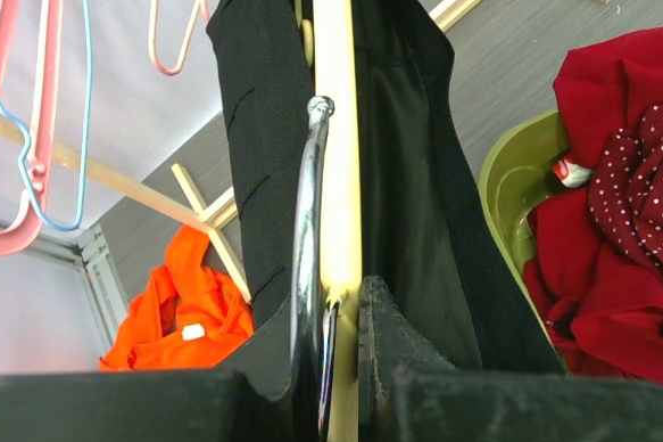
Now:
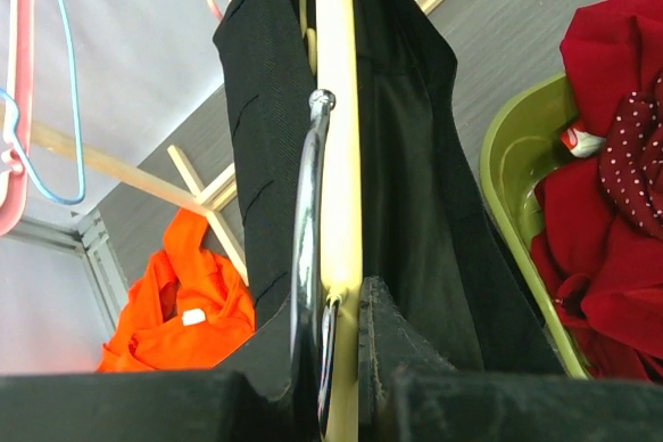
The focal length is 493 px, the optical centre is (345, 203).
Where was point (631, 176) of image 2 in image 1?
[618, 206]
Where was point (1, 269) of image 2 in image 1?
[2, 280]
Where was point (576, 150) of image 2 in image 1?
[566, 181]
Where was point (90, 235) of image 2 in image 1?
[90, 249]
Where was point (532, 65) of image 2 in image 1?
[526, 99]
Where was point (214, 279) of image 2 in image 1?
[214, 296]
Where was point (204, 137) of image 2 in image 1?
[207, 156]
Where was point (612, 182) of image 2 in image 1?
[600, 212]
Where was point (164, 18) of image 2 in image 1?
[175, 42]
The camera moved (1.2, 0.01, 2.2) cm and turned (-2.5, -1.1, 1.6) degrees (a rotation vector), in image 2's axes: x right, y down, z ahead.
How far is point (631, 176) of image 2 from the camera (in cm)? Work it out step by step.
Match in image 1: (618, 206)
Lens distortion: small
With the camera's turn undone = (618, 206) rotated by (2.5, 1.1, -1.6) degrees = (630, 177)
Shift in x = 630 - 631 = -1 px, too small to triangulate
Estimated depth ≈ 38.8 cm
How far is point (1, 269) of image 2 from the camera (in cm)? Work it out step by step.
Match in image 1: (2, 280)
Lens distortion: small
With the camera's turn undone = (2, 280) rotated by (2.5, 1.1, -1.6) degrees = (20, 266)
Shift in x = 20 - 1 = 19 px
Pixels from centre = 20 - 345 = -325 px
Depth = (focal length * move right - pixels from centre * move ahead) / shift = (493 * 1.2 - (-325) * 2.2) / 19 = (591.6 - (-715)) / 19 = 1306.6 / 19 = 68.8 cm
